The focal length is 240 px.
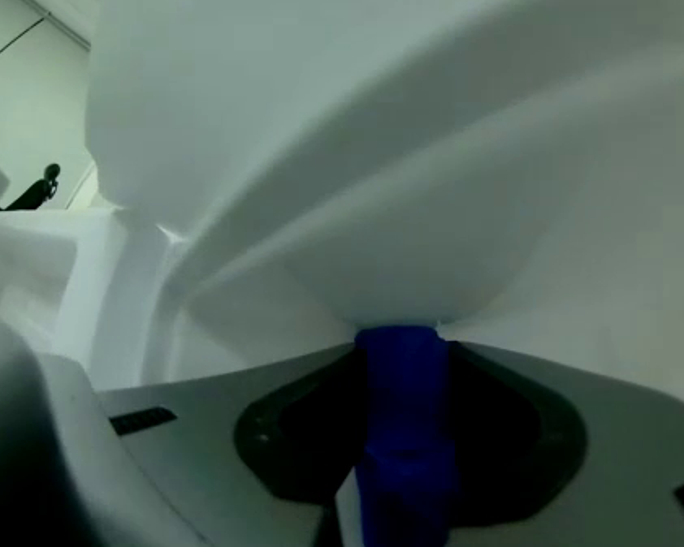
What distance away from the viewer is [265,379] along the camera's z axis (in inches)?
2.96

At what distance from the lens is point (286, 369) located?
83 mm

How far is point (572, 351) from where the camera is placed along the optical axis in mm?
98

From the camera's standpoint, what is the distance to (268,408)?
2.39 inches

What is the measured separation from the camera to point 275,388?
2.73 inches

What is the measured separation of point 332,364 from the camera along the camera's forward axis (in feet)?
0.291
